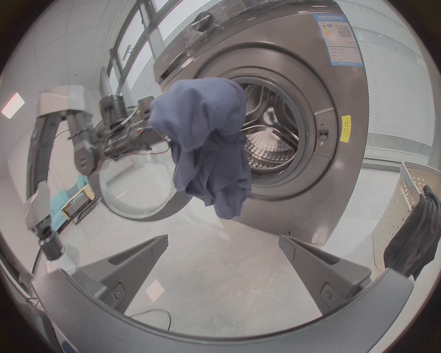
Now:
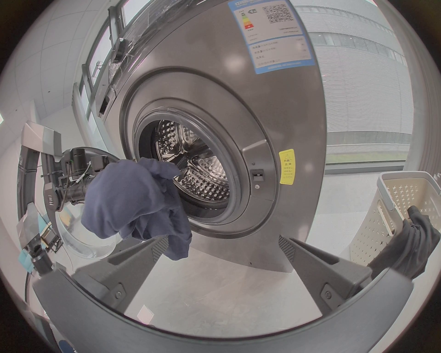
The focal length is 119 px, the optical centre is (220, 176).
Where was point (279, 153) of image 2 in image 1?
[342, 117]
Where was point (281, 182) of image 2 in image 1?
[340, 139]
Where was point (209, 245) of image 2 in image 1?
[253, 213]
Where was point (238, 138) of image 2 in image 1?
[313, 104]
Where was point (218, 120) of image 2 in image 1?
[299, 89]
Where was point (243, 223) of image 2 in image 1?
[299, 183]
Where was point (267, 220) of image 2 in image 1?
[322, 177]
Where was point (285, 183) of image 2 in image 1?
[343, 141]
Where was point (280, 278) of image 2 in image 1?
hidden
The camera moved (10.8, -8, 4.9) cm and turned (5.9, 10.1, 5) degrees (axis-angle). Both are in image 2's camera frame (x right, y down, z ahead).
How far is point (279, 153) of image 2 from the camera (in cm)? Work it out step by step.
Match in image 1: (342, 117)
Lens distortion: too large to triangulate
Depth ≈ 14.5 cm
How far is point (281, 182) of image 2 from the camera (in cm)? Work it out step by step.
Match in image 1: (340, 139)
Lens distortion: too large to triangulate
Depth ≈ 16.6 cm
